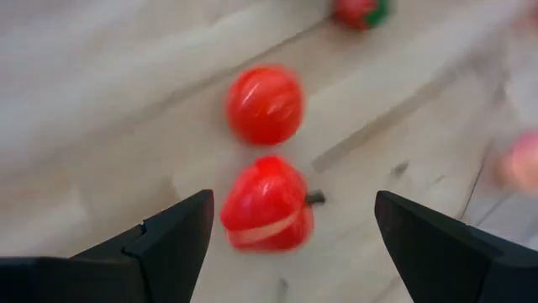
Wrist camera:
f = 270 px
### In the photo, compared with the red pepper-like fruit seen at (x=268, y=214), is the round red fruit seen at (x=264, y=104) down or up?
Up.

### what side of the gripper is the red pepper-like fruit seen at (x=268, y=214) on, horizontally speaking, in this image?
Left.

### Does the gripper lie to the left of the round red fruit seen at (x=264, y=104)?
No.

